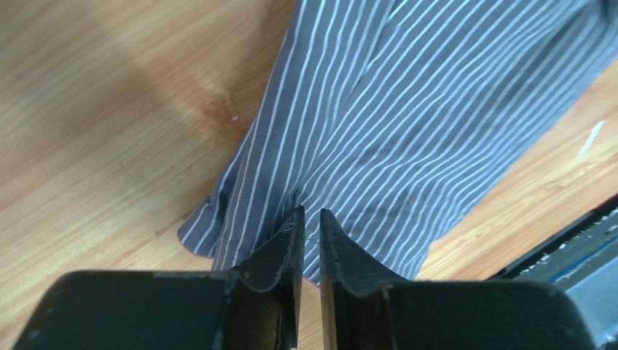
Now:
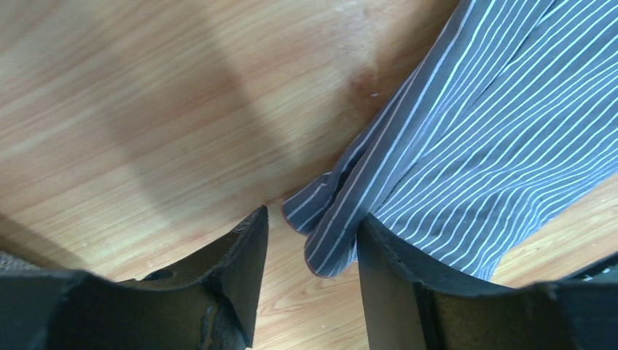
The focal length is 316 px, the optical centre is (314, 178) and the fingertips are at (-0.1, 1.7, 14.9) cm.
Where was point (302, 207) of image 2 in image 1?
[192, 230]
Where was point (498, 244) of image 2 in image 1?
[413, 240]
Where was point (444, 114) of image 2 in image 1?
[316, 117]
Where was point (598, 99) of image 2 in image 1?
[479, 85]
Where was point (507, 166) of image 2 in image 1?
[403, 159]
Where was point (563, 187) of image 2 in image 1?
[475, 175]
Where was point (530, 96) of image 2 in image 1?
[405, 90]
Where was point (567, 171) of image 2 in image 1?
[469, 158]
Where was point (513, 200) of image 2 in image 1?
[426, 194]
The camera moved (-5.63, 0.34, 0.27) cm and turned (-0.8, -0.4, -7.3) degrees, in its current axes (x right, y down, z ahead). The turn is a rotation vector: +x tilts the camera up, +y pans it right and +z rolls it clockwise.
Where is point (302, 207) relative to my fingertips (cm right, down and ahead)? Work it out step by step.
Same point in image 1: (192, 230)
Lens distortion: small
Corrected for the turn = (192, 230) rotated by (0.8, 0.4, 7.3) degrees = (189, 210)
Parallax in x = 189 − 302 = -113 px
Pixels from centre = 189 − 314 = -125 px
Depth = (focal length × move right − pixels from centre × move ahead) / parallax = (316 × (-5.63) − (-125) × 0.27) / (-113) = (-1779.08 − (-33.75)) / (-113) = -1745.33 / (-113) = 15.4 cm
Right of the camera = (x − centre x) × depth / focal length = (302 − 314) × 15.4 / 316 = -0.6 cm
Down from the camera = (y − centre y) × depth / focal length = (207 − 178) × 15.4 / 316 = 1.4 cm
From the fingertips = (right, down, depth) − fingertips = (-0.6, 1.4, 15.4) − (-0.1, 1.7, 14.9) = (-0.5, -0.3, 0.5) cm
Would closing now pinch that exact spot? maybe
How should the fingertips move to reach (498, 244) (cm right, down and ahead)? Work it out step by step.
Same point in image 1: (413, 240)
Lens distortion: small
Corrected for the turn = (413, 240) rotated by (0.8, 0.4, 7.3) degrees = (407, 248)
Parallax in x = 407 − 498 = -91 px
Pixels from centre = 407 − 314 = 93 px
Depth = (focal length × move right − pixels from centre × move ahead) / parallax = (316 × (-5.63) − 93 × 0.27) / (-91) = (-1779.08 − 25.11) / (-91) = -1804.19 / (-91) = 19.8 cm
Right of the camera = (x − centre x) × depth / focal length = (498 − 314) × 19.8 / 316 = 11.5 cm
Down from the camera = (y − centre y) × depth / focal length = (244 − 178) × 19.8 / 316 = 4.1 cm
From the fingertips = (right, down, depth) − fingertips = (11.5, 4.1, 19.8) − (-0.1, 1.7, 14.9) = (11.6, 2.4, 4.9) cm
Would closing now pinch that exact spot? no
